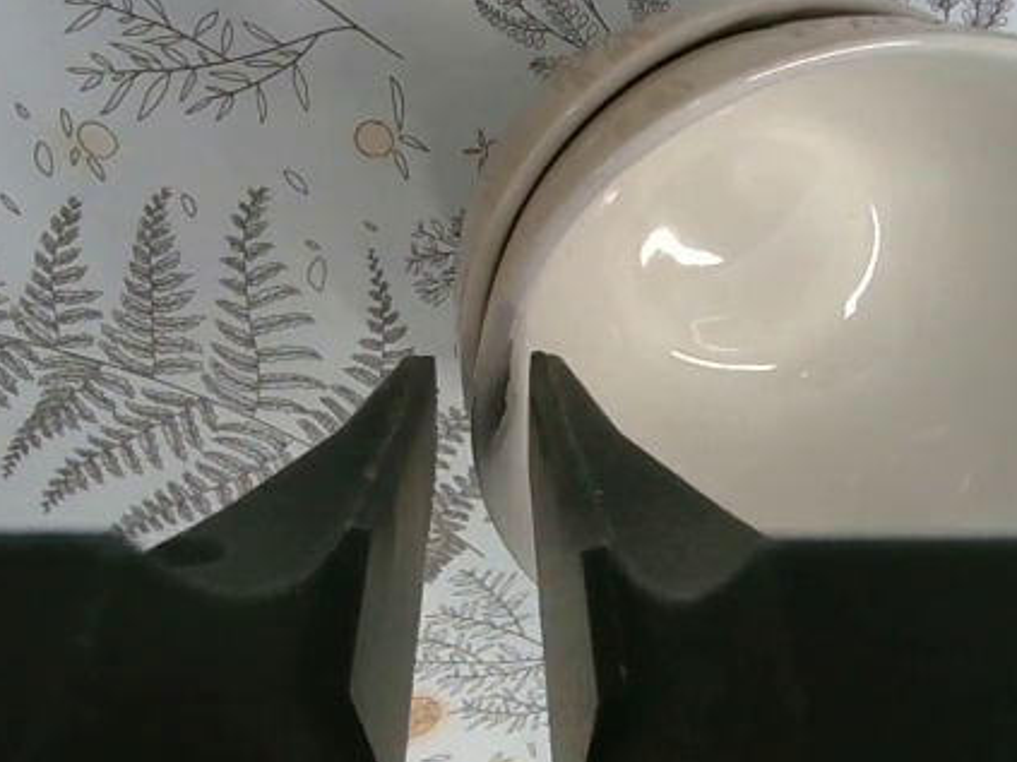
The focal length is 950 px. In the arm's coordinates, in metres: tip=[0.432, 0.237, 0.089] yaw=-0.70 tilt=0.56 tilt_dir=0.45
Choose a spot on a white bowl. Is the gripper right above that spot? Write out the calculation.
White bowl: pixel (897, 277)
Going straight down, the gripper lands at: (480, 374)
Error right in the picture: about 0.090 m
Error up in the picture: about 0.000 m
Picture right, in the arm's axes = (cos(yaw), sin(yaw)) = (cos(-0.70), sin(-0.70)) = (0.765, -0.644)
Picture up, in the arm's axes = (-sin(yaw), cos(yaw)) = (0.644, 0.765)
Move = error right * picture right + error up * picture up = 0.090 * (0.765, -0.644) + 0.000 * (0.644, 0.765) = (0.069, -0.058) m
Goal = tip + move = (0.432, 0.237) + (0.069, -0.058) = (0.501, 0.179) m
Length of the move = sqrt(0.069^2 + (-0.058)^2) = 0.090 m
Lined up (within 0.02 m)? 0.090 >= 0.02, so no
